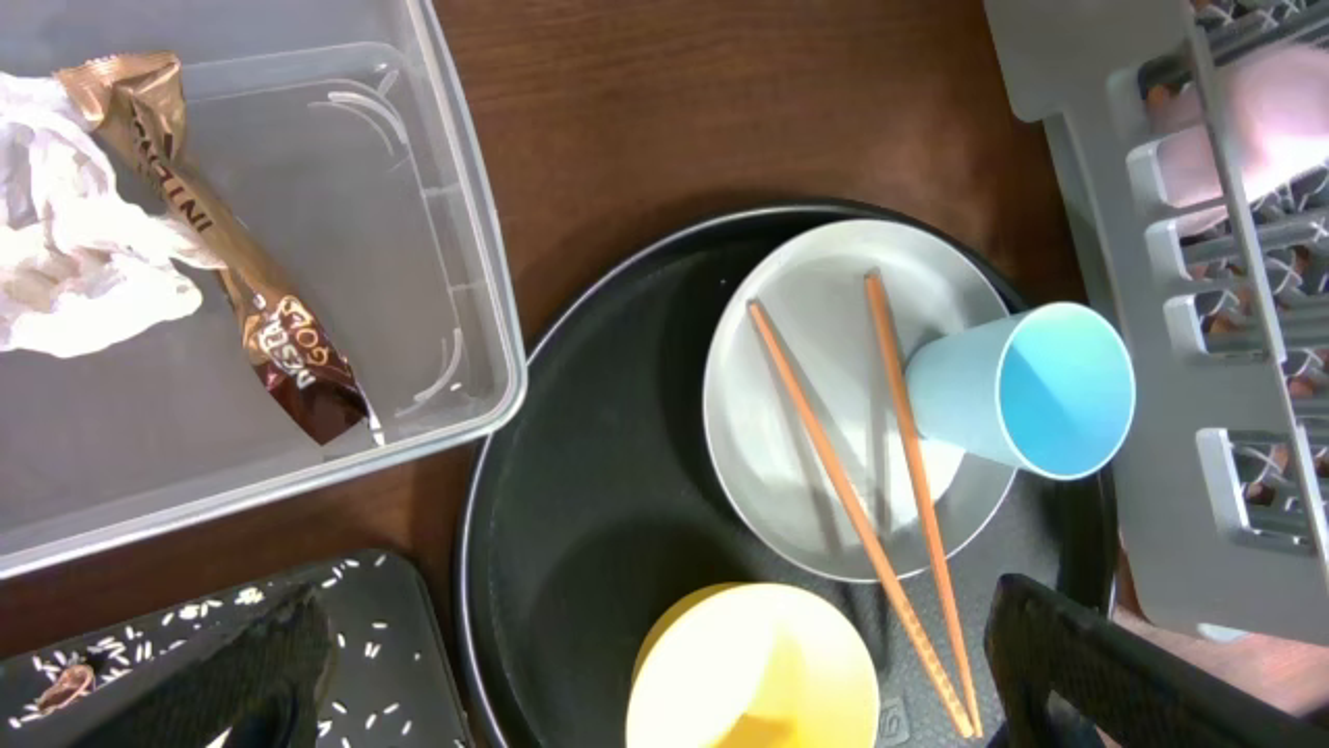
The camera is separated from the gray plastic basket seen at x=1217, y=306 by 0.333 m.
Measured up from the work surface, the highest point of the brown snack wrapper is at 0.053 m.
